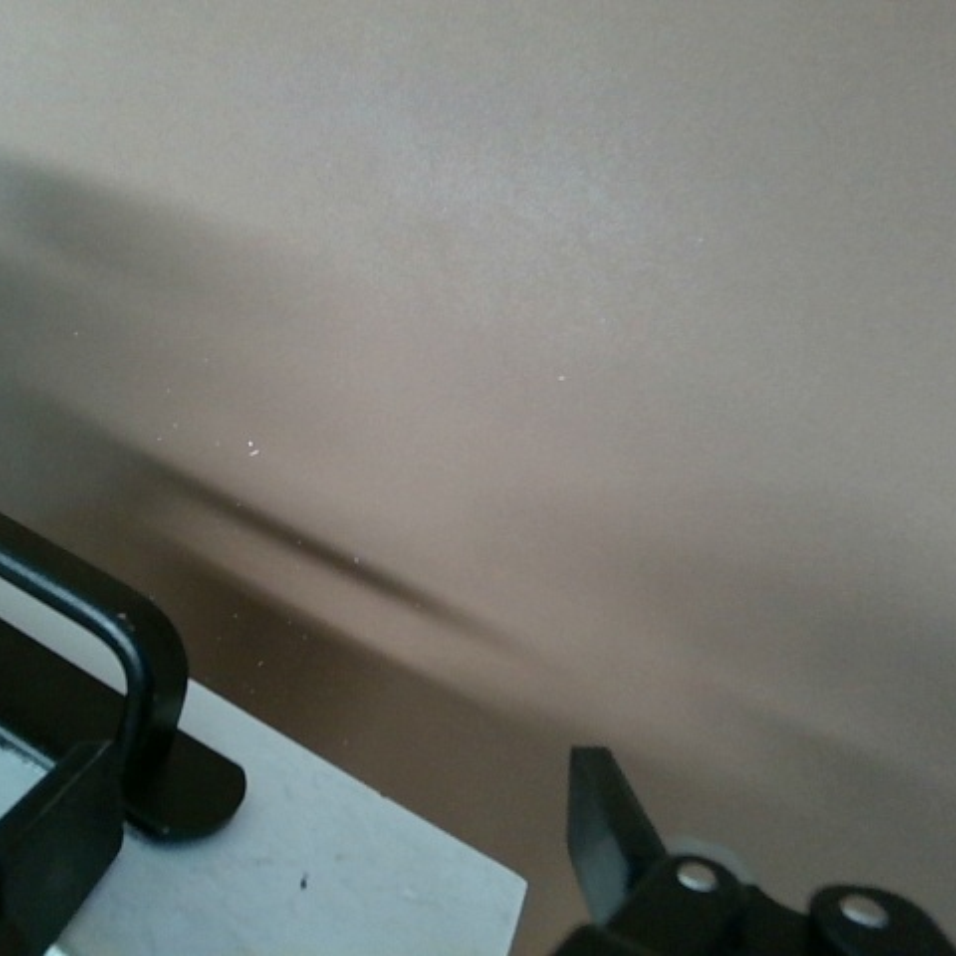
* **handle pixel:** (58,600)
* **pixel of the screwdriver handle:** no screwdriver handle visible
